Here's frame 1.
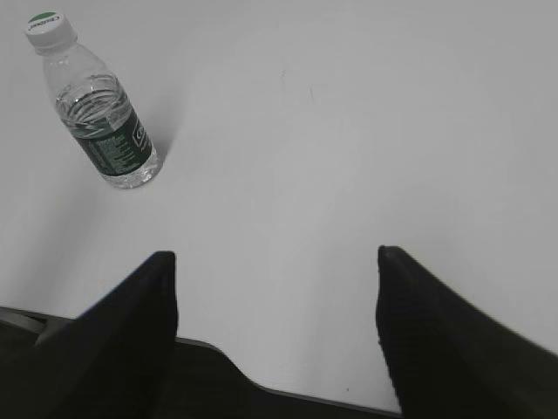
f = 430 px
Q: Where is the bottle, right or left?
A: left
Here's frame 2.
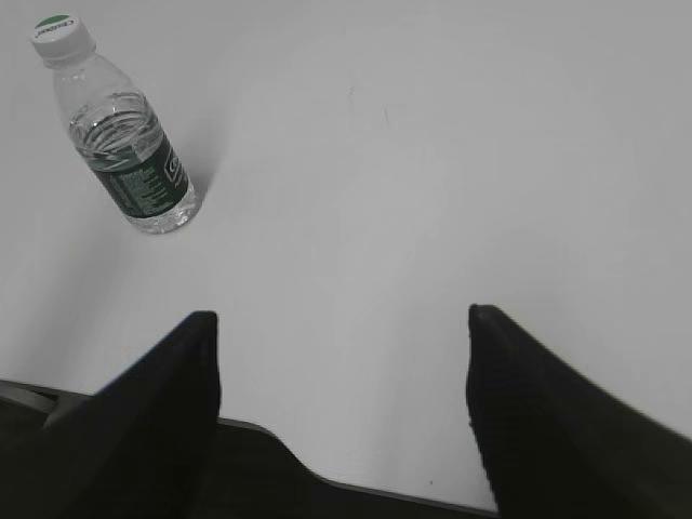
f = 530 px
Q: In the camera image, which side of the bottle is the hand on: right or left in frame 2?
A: right
